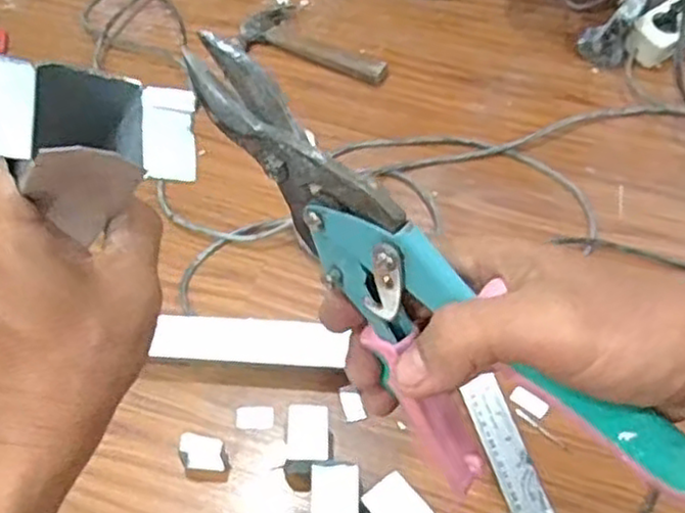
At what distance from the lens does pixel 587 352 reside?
0.240 metres

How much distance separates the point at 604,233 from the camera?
823 millimetres

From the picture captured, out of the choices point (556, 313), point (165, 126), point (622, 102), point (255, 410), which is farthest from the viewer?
point (622, 102)

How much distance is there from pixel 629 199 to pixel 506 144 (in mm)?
148

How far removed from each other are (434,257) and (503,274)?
0.025 m

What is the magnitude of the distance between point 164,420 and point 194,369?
0.058 m

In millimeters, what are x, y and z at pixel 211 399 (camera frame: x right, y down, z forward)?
(-127, 137, 718)

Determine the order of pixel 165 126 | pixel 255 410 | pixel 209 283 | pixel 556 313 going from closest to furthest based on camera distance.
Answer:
pixel 556 313
pixel 165 126
pixel 255 410
pixel 209 283

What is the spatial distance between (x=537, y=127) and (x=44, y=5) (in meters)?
0.696

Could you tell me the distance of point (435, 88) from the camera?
0.930 metres

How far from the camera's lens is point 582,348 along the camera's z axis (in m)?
0.240

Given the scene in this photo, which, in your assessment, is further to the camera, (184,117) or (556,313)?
(184,117)

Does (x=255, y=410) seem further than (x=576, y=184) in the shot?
No

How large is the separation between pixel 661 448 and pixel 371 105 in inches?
27.89

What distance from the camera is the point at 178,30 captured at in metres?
1.009

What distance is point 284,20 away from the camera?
97.7 cm

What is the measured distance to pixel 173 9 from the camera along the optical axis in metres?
1.035

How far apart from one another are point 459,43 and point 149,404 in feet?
1.970

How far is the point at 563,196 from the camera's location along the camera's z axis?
0.840m

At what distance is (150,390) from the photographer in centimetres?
71.3

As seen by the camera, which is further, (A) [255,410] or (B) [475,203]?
(B) [475,203]

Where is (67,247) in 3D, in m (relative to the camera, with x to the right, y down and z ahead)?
(-0.105, -0.003, 0.283)

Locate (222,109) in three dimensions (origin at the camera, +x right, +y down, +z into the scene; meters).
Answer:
(-0.045, -0.055, 0.280)
